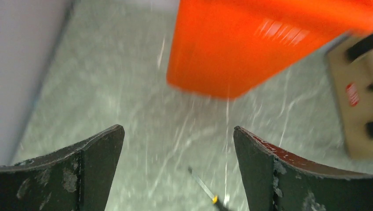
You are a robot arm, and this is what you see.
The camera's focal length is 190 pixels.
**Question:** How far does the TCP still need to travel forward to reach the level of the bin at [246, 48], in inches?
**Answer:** 8.5

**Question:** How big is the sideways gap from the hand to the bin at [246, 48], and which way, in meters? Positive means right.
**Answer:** +0.112

